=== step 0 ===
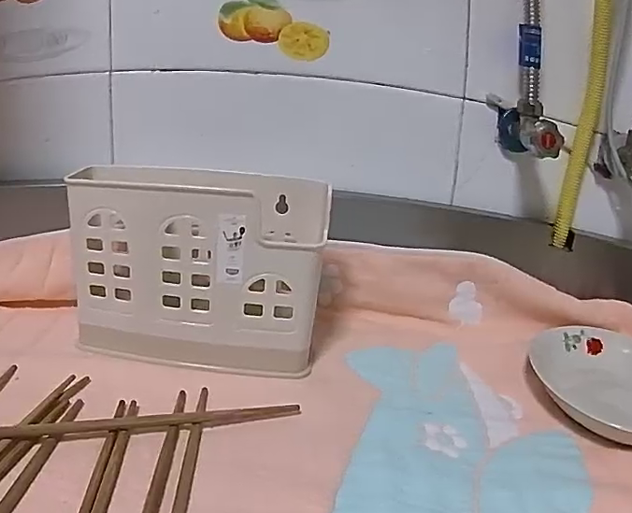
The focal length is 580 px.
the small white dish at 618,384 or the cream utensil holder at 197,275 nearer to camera The cream utensil holder.
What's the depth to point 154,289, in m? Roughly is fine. 0.42 meters.
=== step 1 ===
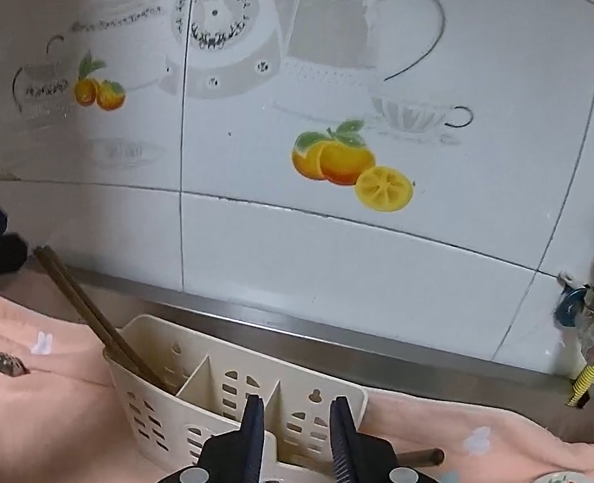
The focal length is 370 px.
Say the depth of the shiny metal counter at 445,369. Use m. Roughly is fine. 0.32 meters.
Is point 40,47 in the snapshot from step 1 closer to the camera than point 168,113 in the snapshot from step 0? Yes.
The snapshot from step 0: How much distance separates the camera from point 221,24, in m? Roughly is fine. 0.50 meters.
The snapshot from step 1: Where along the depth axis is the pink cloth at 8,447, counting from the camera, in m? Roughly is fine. 0.26 meters.
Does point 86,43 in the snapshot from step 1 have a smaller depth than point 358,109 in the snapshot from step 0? Yes.
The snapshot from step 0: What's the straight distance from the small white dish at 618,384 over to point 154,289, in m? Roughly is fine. 0.42 meters.
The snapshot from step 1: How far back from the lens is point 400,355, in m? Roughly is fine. 0.33 meters.
